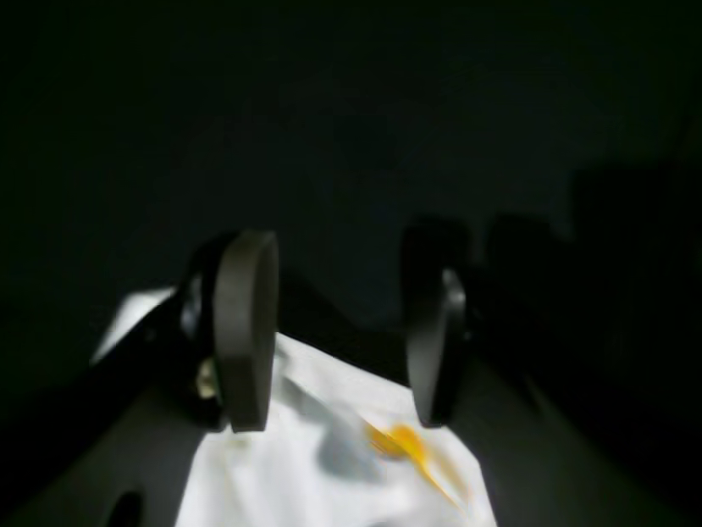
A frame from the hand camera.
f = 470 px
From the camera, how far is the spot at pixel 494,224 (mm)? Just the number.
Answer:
214
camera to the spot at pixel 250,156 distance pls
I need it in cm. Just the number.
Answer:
26.2
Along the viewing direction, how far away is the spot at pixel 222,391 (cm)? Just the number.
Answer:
8.3
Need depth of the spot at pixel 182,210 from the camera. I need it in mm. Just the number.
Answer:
272
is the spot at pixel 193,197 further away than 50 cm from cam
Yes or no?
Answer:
no
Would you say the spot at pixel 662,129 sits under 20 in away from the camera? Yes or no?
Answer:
yes
